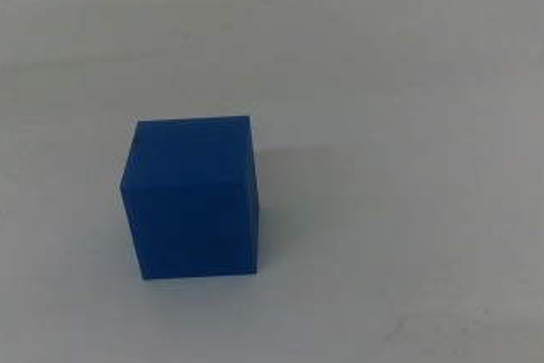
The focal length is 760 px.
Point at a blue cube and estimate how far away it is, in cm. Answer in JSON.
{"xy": [190, 195], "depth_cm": 30.4}
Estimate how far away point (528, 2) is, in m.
0.54
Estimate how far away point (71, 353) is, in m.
0.30
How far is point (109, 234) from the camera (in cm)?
36.3
